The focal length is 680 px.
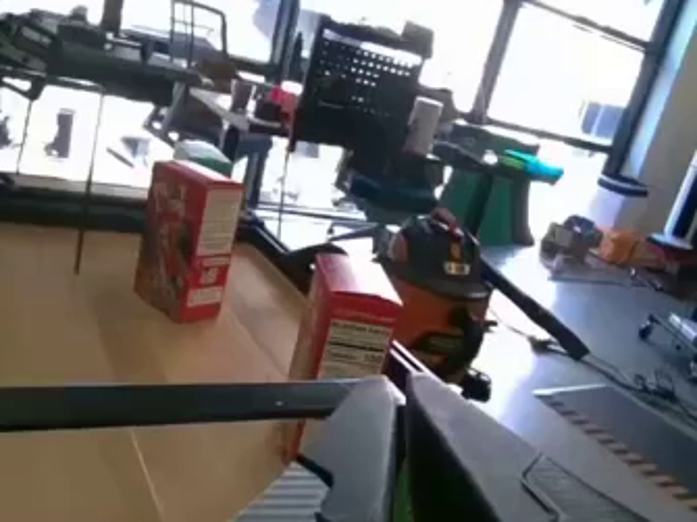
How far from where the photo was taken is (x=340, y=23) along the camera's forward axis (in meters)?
2.40

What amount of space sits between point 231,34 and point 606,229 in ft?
10.84

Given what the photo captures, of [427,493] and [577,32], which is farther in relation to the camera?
[577,32]

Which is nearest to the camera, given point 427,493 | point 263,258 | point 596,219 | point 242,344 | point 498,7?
point 427,493

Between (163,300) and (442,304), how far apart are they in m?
1.89

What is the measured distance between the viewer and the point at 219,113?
2.81 m

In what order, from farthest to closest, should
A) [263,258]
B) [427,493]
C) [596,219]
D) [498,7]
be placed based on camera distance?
[596,219] > [498,7] > [263,258] > [427,493]

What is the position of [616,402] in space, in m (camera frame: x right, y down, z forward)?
(1.149, 0.607, 2.881)

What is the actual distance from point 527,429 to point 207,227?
2137mm

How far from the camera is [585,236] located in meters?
5.35

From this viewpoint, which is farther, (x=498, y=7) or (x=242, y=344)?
(x=498, y=7)

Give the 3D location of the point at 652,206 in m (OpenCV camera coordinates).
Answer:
(2.345, -0.415, 5.254)

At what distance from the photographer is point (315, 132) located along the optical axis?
263.9 centimetres

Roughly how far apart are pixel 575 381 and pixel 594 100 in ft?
8.78

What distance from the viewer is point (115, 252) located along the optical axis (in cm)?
68.0

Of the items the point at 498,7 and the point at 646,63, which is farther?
the point at 646,63

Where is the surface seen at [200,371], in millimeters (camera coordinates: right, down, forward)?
(-109, 82, 496)

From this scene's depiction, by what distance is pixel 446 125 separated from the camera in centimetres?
318.6

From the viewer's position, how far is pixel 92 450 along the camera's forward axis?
0.34 metres

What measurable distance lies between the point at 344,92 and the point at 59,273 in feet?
6.93

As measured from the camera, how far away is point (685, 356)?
3.63 m

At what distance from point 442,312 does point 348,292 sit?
2.06 metres

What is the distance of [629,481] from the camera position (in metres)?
2.26
